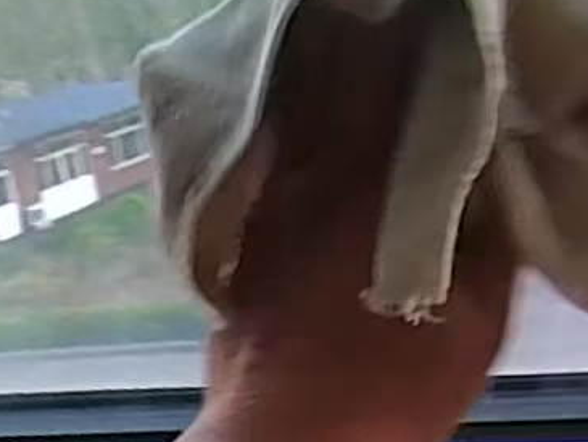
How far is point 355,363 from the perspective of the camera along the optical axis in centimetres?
27.4

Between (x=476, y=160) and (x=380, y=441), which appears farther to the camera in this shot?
(x=380, y=441)

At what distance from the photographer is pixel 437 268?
0.238 m

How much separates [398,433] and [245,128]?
9.2 centimetres

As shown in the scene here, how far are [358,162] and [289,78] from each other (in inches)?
1.48

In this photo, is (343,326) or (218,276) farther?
(218,276)

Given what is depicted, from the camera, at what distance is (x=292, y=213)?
0.294 metres

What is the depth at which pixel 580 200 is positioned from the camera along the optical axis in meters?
0.269

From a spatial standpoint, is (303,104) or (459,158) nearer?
(459,158)

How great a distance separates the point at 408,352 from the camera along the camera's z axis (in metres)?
0.277

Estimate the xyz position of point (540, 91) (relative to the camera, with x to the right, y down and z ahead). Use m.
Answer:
(0.066, -0.035, 0.267)

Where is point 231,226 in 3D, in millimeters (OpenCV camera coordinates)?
(-18, 2, 305)

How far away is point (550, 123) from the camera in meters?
0.267

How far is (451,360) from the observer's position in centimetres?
28.1

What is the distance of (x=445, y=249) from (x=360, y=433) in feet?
0.211

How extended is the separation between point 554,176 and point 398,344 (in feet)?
0.205

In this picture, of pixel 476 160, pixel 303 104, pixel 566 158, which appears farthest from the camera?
pixel 303 104

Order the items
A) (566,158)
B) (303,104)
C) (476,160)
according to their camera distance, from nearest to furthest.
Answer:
1. (476,160)
2. (566,158)
3. (303,104)

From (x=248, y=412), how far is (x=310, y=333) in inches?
1.06

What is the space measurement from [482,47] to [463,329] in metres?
0.084

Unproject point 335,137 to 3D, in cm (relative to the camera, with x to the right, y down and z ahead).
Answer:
(1.2, -2.4, 29.0)

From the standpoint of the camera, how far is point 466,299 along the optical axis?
0.920ft

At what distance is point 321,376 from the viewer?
0.898ft
